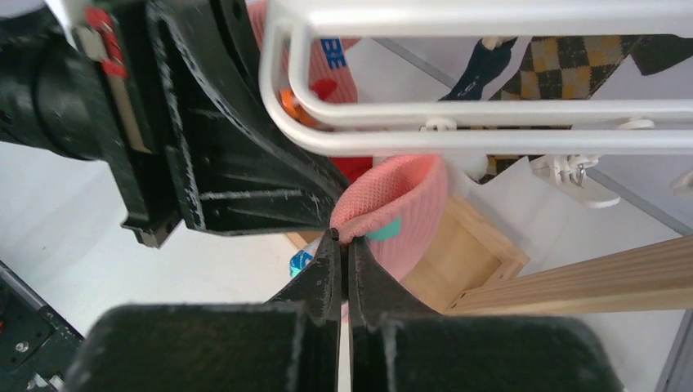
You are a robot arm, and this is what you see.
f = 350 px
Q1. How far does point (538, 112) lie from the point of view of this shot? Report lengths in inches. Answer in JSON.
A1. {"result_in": 5.1}

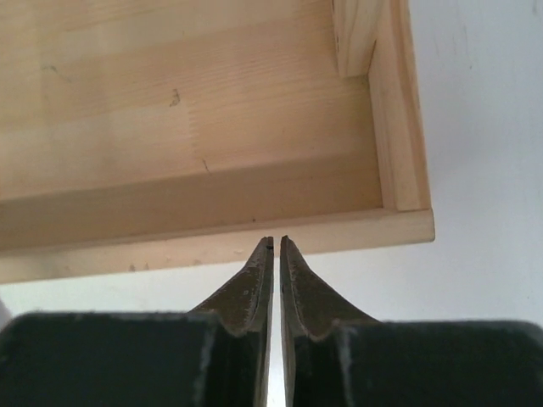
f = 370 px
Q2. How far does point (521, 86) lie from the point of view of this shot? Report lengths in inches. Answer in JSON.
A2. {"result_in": 8.1}

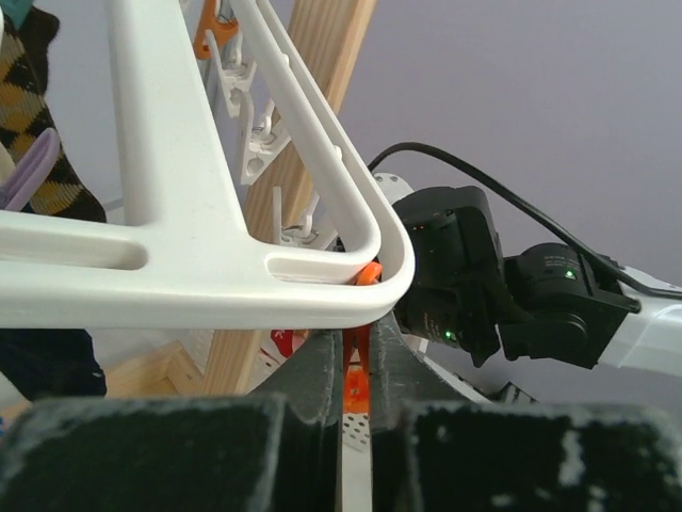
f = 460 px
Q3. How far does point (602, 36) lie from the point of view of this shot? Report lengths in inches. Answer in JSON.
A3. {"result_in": 21.3}

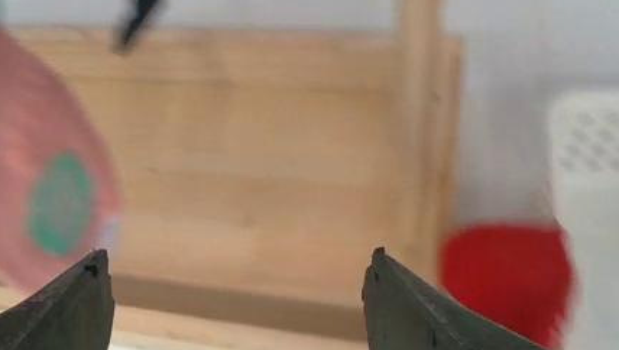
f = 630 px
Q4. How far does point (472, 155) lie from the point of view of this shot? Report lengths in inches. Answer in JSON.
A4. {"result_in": 17.9}

